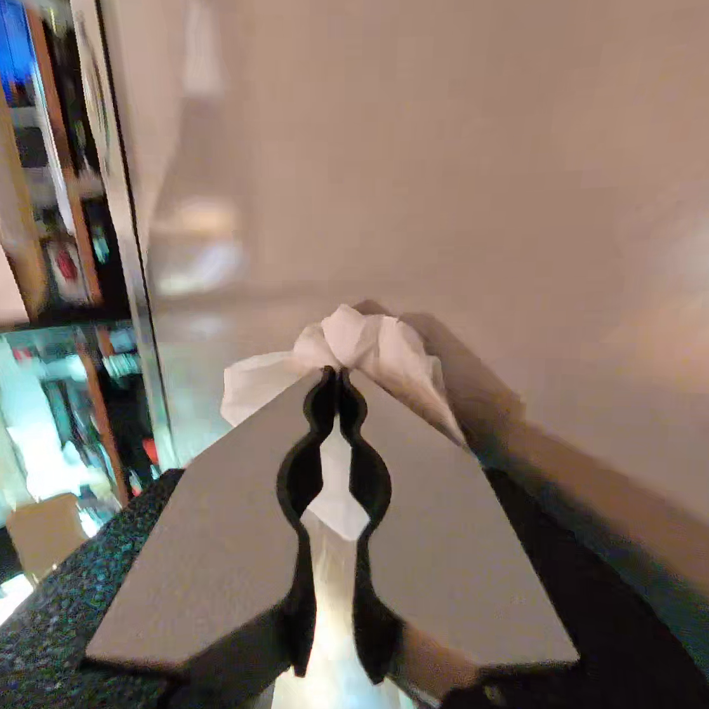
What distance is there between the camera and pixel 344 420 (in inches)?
4.99

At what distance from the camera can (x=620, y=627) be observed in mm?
66

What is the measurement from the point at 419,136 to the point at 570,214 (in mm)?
43

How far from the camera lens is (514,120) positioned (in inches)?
3.70

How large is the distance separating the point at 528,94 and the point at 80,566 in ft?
0.334

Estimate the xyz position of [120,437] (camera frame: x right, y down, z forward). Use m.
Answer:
(-0.843, 0.312, 1.775)

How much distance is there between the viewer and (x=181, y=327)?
0.409 meters

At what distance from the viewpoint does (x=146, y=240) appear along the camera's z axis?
18.60 inches

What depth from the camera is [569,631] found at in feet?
0.212

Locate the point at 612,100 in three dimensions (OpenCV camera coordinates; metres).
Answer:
(0.035, -0.034, 0.079)

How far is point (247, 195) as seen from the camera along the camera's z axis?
8.57 inches

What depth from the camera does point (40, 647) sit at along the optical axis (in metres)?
0.059

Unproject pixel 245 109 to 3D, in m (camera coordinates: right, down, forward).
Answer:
(-0.040, -0.086, 0.200)

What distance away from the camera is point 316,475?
0.106 m
